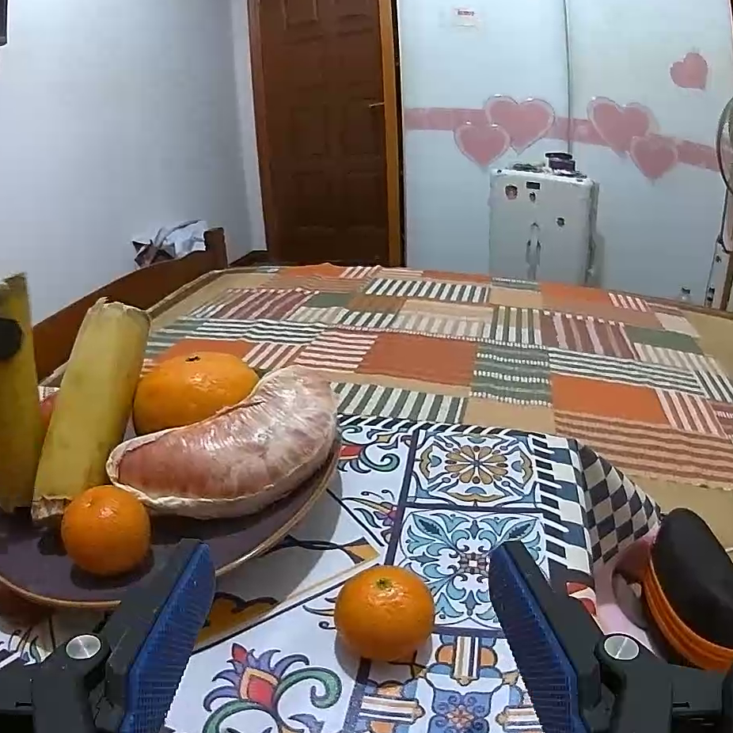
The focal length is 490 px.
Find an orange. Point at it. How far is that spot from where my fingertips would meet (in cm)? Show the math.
Where the fingertips would meet: pixel (352, 565), depth ≈ 12.9 cm
Orange: pixel (386, 602), depth ≈ 14.9 cm
Ahead = object depth - fingertip depth = 14.9 - 12.9 = 2.0 cm
Right of the fingertips ≈ 1.1 cm
Down from the fingertips ≈ 1.8 cm
Distance = √(ahead² + right² + down²) = √(2.0² + 1.1² + 1.8²) = 2.9 cm
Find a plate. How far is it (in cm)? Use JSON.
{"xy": [26, 556], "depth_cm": 18.1}
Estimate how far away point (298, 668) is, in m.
0.157
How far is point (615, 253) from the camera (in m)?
1.738
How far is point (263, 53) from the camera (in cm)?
217.7
